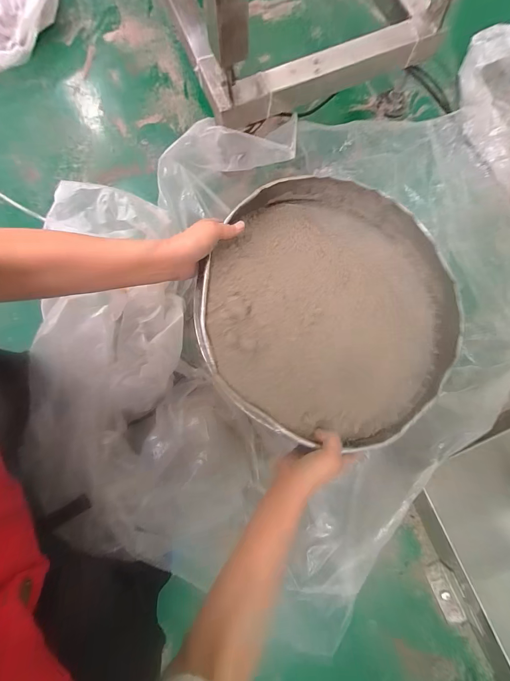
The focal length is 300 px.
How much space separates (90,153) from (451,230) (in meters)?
0.843

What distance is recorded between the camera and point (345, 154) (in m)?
0.668

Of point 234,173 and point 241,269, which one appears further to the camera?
point 234,173

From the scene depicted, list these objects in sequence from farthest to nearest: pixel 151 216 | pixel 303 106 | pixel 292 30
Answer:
pixel 292 30, pixel 303 106, pixel 151 216

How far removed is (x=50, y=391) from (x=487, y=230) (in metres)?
0.906

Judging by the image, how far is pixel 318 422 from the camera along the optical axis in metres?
0.400

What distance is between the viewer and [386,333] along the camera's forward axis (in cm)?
46.1

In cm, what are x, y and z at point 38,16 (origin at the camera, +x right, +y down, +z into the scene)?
(-53.0, -79.2, 73.0)

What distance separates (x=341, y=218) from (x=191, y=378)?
402 millimetres

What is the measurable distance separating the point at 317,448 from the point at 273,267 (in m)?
0.260

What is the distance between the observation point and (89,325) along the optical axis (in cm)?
46.8

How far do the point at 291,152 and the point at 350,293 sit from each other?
0.335 m

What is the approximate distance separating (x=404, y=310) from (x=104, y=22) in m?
1.022

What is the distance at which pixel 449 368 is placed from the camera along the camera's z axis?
0.435 metres

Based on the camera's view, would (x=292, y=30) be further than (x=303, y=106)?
Yes

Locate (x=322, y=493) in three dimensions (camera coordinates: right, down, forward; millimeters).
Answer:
(129, 291, 567)

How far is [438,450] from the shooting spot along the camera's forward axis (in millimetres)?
494

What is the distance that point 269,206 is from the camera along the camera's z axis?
0.495 meters

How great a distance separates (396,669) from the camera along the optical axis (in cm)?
50.5

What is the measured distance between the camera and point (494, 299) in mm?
607

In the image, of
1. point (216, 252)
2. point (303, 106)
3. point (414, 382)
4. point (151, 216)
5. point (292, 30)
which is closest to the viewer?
point (216, 252)

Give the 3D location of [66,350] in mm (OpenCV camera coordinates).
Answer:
(-289, 15, 457)

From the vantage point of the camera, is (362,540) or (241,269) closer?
(241,269)
